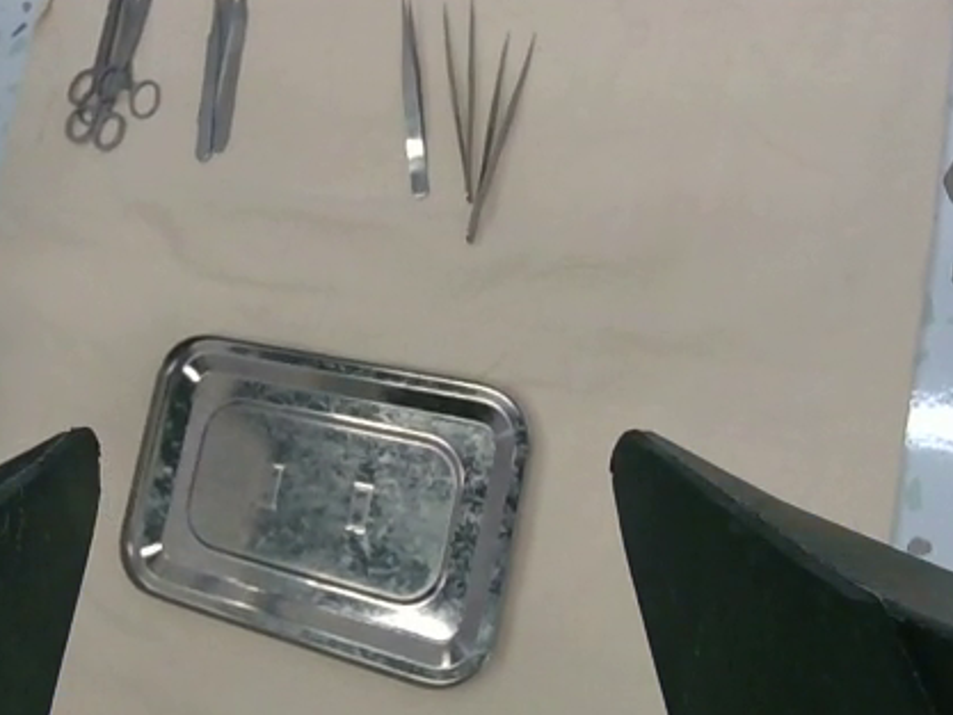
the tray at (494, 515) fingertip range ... 34.4 cm
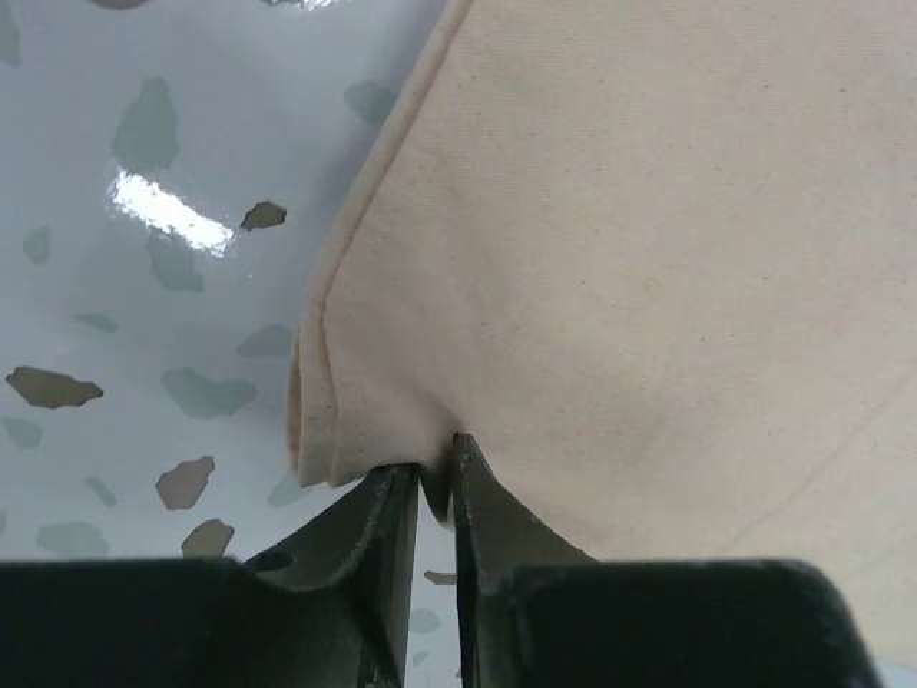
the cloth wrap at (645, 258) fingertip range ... 7.2 cm
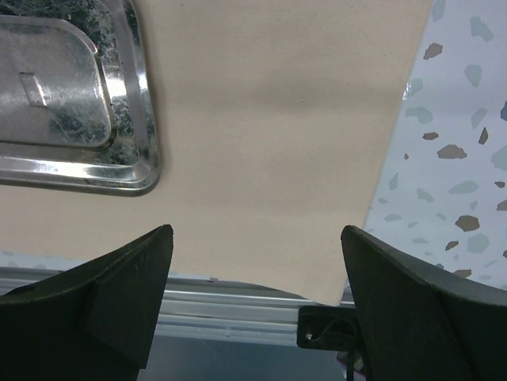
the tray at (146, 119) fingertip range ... 13.7 cm
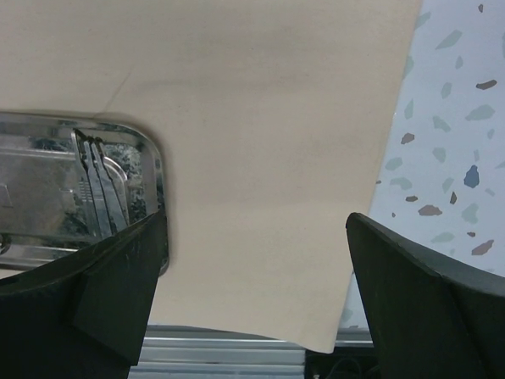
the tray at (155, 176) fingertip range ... 16.0 cm
